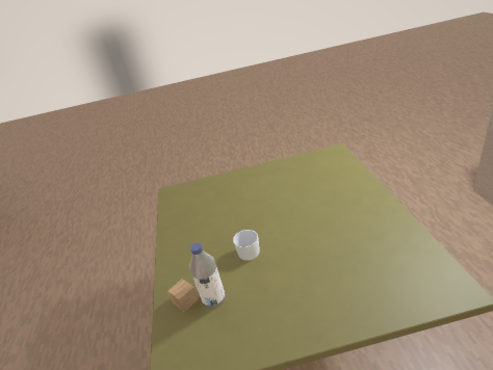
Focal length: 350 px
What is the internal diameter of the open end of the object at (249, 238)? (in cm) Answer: 8 cm.
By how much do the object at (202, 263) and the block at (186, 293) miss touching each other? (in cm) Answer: 1 cm.
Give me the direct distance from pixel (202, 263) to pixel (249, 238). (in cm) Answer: 28 cm.
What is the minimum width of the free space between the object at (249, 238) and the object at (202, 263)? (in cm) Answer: 12 cm.
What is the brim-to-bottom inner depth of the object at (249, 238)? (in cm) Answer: 6 cm.
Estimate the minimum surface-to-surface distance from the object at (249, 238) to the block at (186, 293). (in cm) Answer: 18 cm.
